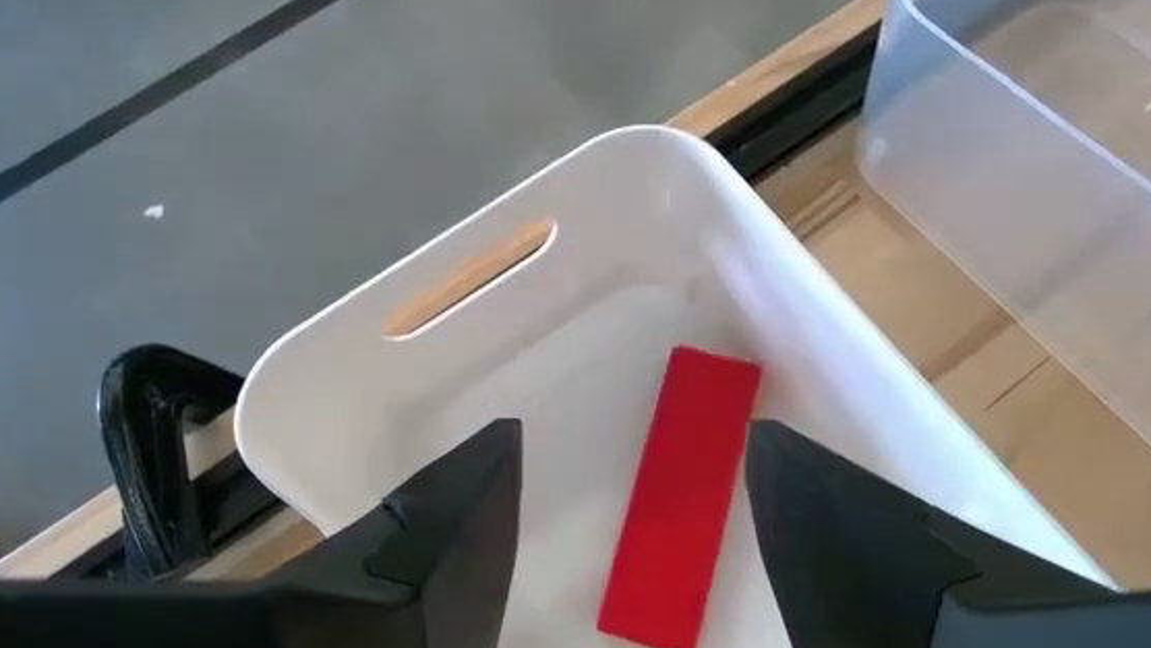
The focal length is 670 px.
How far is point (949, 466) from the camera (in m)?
0.155
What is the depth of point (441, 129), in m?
1.354
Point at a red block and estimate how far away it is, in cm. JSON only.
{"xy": [659, 580], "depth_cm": 20.0}
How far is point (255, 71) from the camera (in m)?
1.465
